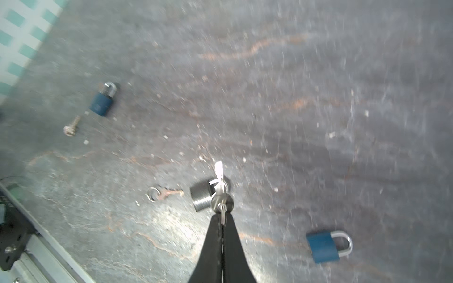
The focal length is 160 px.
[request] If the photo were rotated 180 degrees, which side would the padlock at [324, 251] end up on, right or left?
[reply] left
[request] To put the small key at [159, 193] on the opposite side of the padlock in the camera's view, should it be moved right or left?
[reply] right
